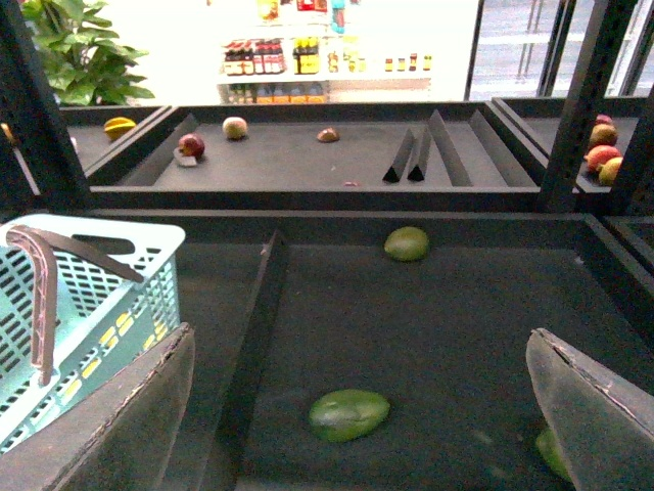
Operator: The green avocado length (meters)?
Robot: 0.100 m.
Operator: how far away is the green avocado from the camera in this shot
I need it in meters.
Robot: Roughly 0.496 m.
